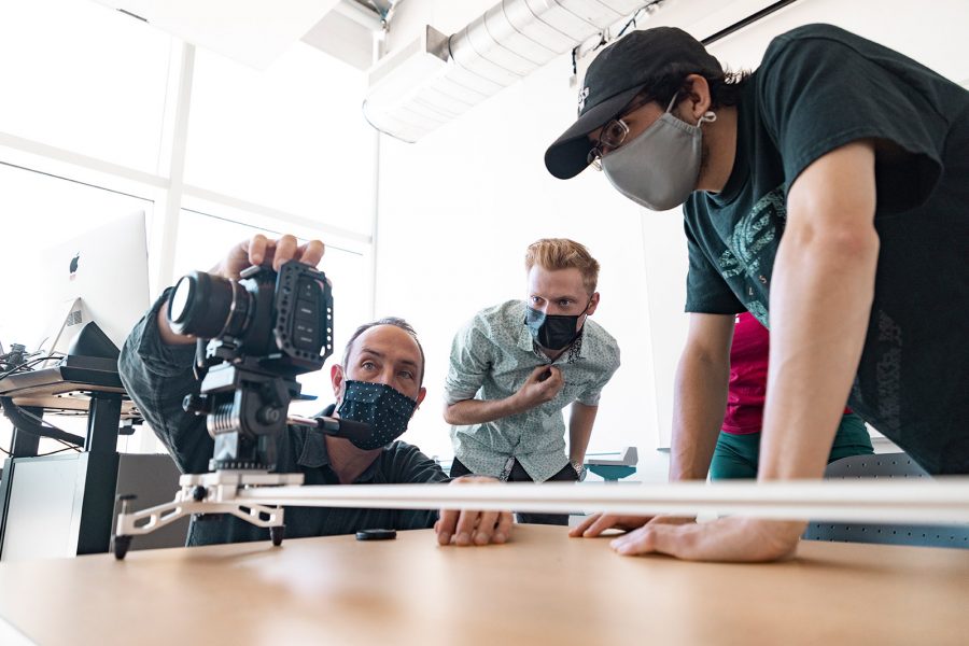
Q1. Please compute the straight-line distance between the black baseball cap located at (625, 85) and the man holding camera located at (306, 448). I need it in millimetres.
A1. 903 mm

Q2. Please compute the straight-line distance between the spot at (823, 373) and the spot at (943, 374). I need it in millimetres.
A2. 321 mm

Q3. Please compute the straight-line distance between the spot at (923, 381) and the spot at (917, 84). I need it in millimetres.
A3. 393 mm

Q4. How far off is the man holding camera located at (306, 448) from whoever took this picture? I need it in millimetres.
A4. 1521 mm

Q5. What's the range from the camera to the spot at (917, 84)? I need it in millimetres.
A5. 1000 mm

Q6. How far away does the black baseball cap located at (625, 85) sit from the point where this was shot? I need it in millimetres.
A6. 1168 mm

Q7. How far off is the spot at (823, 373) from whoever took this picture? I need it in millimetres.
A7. 827 mm

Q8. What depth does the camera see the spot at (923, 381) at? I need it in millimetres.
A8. 1041 mm

